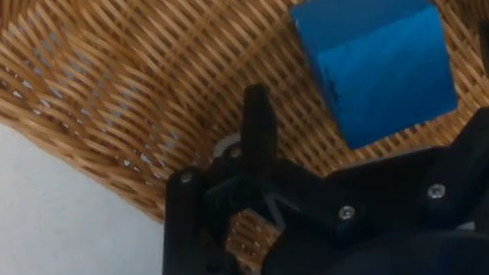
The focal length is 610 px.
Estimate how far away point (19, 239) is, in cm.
34.6
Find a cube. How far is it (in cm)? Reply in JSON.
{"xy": [376, 70], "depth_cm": 23.8}
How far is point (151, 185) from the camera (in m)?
0.27
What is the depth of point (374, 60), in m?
0.23
